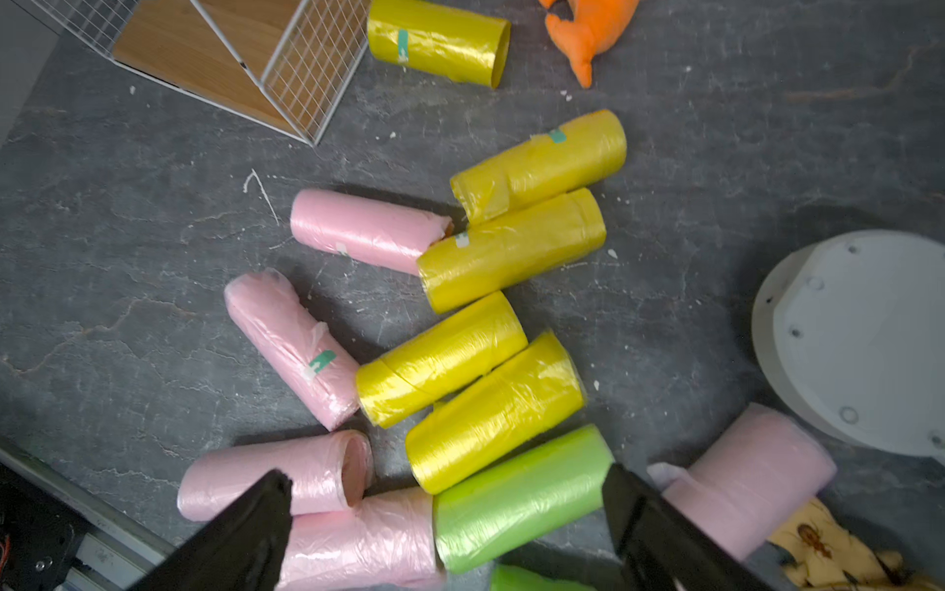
[INFO] side offset the pink roll at x=372, y=230: 0.071 m to the left
[INFO] fingertips to the pink roll at x=372, y=230 along approach axis: 0.203 m
[INFO] gap fingertips the yellow roll at x=457, y=351: 0.153 m
